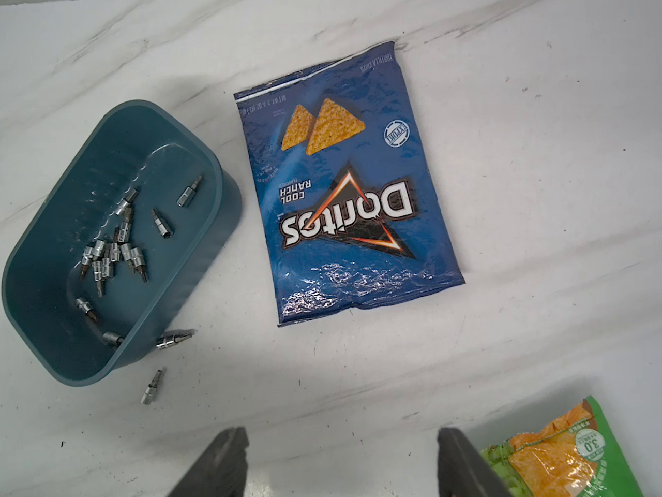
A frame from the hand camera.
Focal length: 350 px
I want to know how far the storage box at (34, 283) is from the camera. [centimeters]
37.9
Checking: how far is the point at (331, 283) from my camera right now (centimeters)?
32.3
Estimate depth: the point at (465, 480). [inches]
2.9
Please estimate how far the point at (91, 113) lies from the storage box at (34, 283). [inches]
8.0
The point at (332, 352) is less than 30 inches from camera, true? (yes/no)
Yes.
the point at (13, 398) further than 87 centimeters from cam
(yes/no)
No.
